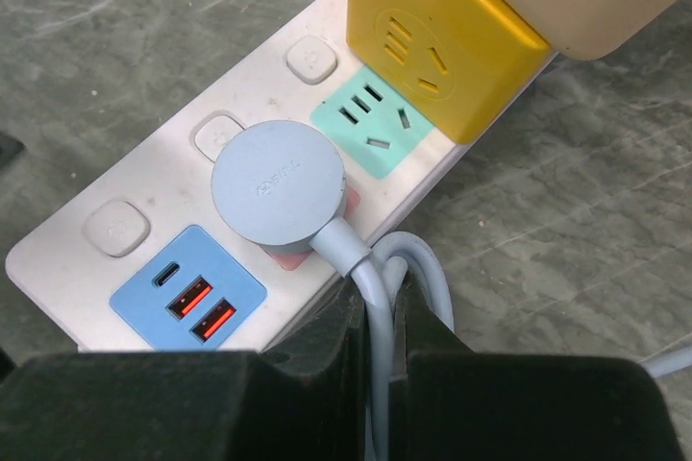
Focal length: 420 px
Question: If the image were rotated 90 degrees counterclockwise, would the white power strip at column 87, row 250 be above or below the light blue power strip at column 192, row 266?
Answer: Below

Question: Pulling the light blue power strip at column 192, row 266 to centre it in the picture: is the trailing edge its left or right side?
Answer: Left

